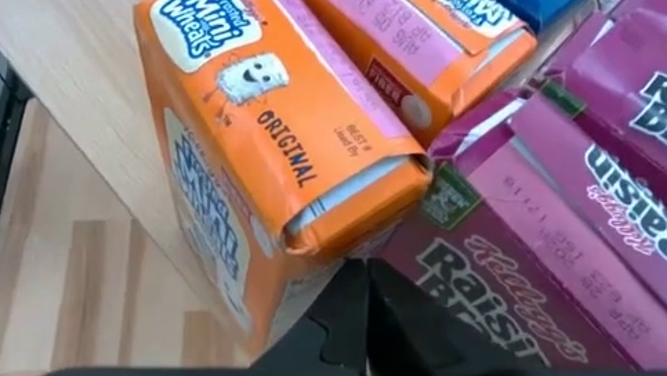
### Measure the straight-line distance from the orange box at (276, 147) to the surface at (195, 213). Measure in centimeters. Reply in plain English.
roughly 6.9 centimeters

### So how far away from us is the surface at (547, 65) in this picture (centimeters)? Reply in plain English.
I'd estimate 11.9 centimeters.

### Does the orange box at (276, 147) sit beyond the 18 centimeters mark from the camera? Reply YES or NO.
NO

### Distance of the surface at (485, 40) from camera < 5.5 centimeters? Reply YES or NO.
NO

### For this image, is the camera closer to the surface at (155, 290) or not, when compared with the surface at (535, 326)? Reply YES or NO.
NO

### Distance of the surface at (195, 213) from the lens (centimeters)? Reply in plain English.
14.7 centimeters, roughly.

